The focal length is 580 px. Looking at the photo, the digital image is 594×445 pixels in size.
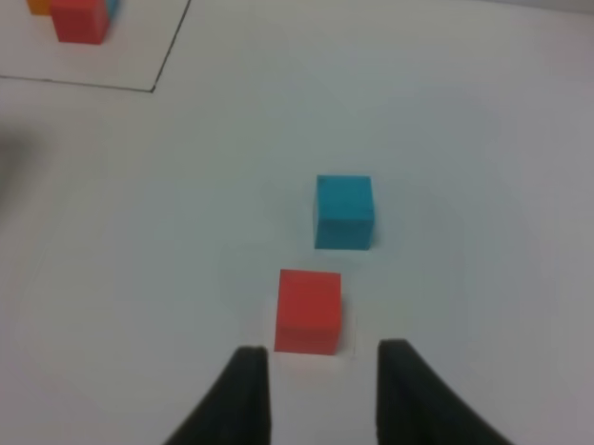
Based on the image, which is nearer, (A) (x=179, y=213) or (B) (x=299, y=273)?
(B) (x=299, y=273)

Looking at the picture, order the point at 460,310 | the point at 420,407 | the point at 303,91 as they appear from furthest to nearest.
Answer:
the point at 303,91 > the point at 460,310 > the point at 420,407

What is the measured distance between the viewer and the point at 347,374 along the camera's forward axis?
378mm

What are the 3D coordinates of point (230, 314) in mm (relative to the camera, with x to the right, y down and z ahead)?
(-46, 63, 397)

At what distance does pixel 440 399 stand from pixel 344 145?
1.411 ft

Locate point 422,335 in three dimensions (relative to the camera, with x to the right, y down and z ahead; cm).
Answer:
(8.6, 7.8, 40.0)

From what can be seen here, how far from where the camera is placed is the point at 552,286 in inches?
17.09

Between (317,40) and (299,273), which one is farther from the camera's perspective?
(317,40)

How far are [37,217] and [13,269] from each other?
0.05m

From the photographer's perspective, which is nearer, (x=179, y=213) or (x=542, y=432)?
(x=542, y=432)

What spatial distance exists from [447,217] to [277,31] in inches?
10.90

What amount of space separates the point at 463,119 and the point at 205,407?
0.50 meters

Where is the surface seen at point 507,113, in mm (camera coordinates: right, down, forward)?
(199, -103, 554)

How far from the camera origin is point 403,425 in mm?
94

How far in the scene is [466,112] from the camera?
550 millimetres

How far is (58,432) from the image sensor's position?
0.34 metres

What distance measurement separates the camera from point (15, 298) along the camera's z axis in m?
0.39

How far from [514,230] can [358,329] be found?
0.16m

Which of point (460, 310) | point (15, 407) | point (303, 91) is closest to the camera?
point (15, 407)

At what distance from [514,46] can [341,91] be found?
0.21 metres

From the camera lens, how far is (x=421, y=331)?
40.2cm

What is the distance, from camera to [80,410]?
349mm

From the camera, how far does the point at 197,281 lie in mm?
412
